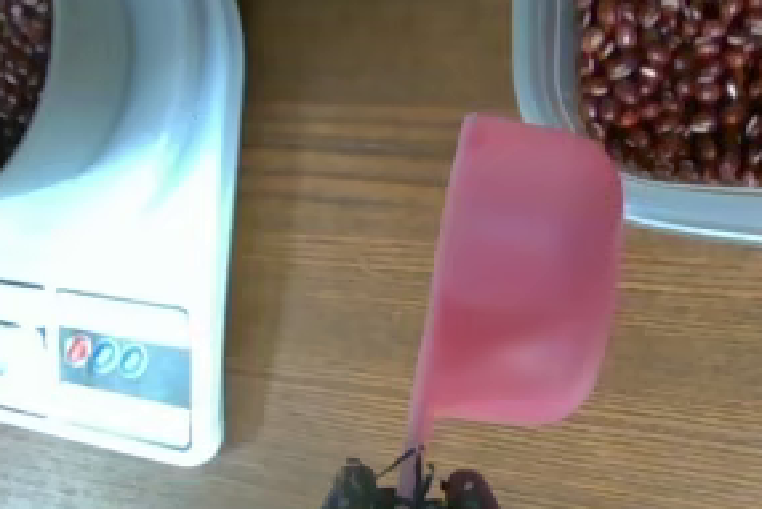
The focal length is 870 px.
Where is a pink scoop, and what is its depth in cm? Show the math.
Pixel: (531, 222)
Endpoints: (501, 421), (550, 132)
Apparent size = √((550 − 501)² + (421 − 132)²) = 293 px
True size ≈ 4.2 cm
Distance = focal length × true size ÷ apparent size = 870 × 4.2 ÷ 293 = 12.5 cm
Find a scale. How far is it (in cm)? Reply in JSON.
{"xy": [75, 273], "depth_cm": 34.2}
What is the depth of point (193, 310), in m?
0.321
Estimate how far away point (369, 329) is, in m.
0.316
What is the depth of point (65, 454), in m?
0.372
